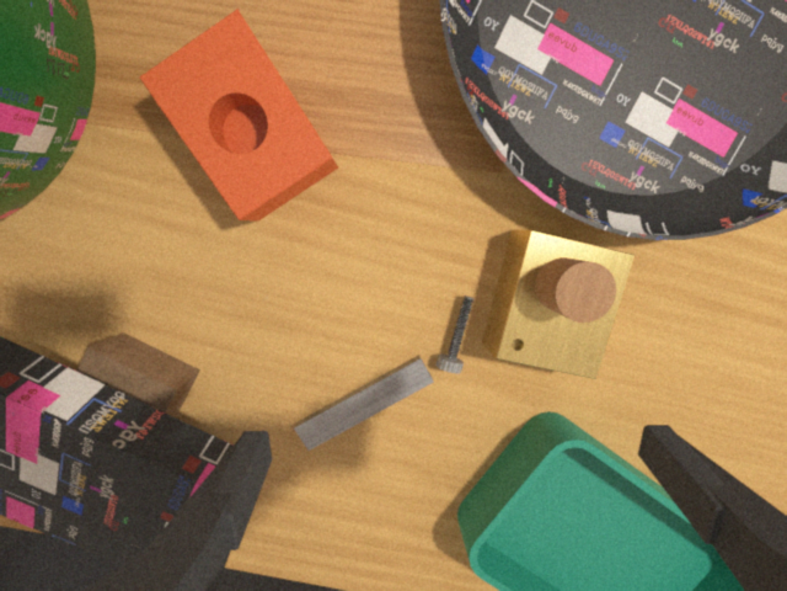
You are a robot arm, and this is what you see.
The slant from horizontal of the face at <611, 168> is 0°.
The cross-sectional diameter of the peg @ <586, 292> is 1.1 inches.
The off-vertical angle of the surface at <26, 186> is 11°.
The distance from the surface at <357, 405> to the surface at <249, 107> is 6.3 inches.
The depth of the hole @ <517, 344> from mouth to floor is 0.2 inches.
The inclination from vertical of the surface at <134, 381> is 90°.
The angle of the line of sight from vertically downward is 10°.
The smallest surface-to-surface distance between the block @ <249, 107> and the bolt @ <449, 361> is 3.7 inches.
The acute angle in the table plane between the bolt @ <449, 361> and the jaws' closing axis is 75°.
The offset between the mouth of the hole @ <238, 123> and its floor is 0.7 inches.
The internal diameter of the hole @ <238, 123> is 1.0 inches.
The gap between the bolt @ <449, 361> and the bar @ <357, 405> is 0.2 inches.
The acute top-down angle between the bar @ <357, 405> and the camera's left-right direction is 29°.
